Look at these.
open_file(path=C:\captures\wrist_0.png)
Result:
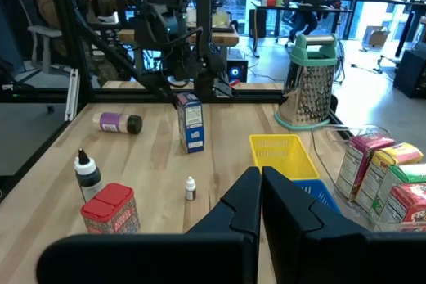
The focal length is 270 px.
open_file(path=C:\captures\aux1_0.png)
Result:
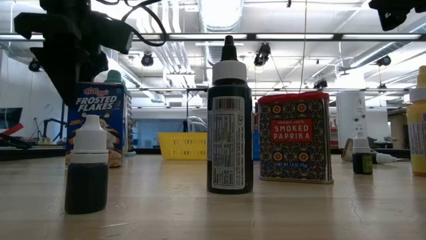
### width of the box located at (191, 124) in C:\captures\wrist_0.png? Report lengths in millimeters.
Approx. 52 mm

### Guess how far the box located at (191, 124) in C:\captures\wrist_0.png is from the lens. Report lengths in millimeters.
Approx. 582 mm

